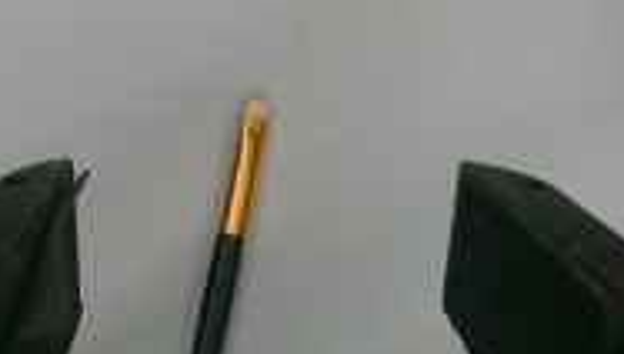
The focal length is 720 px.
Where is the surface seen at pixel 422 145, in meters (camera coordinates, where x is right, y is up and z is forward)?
(0.030, 0.009, 0.212)

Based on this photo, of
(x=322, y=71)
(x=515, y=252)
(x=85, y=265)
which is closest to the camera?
(x=515, y=252)

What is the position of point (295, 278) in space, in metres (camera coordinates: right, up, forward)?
(-0.005, -0.028, 0.198)

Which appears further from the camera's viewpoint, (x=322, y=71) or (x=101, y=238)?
(x=322, y=71)

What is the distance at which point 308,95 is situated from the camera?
21.4 cm

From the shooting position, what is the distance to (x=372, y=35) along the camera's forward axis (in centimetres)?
22.2

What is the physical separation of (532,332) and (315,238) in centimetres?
11.6

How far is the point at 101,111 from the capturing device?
209 mm

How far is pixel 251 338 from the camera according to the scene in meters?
0.19

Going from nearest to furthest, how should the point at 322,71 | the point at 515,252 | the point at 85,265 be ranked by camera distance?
the point at 515,252 → the point at 85,265 → the point at 322,71

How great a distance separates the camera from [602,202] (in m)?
0.21

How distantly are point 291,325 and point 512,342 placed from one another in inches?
4.24

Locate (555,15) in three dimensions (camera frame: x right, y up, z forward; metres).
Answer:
(0.070, 0.048, 0.227)

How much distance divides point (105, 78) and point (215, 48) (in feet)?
0.11

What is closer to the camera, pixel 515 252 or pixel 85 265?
pixel 515 252

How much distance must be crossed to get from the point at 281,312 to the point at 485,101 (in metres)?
0.08

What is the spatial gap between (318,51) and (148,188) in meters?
0.07

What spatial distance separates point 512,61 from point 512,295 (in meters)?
0.14

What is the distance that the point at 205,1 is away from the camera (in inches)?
8.76

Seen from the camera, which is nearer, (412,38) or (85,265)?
(85,265)

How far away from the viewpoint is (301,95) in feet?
0.70

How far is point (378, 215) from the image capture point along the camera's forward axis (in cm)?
20.4

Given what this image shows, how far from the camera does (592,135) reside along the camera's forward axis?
0.707ft
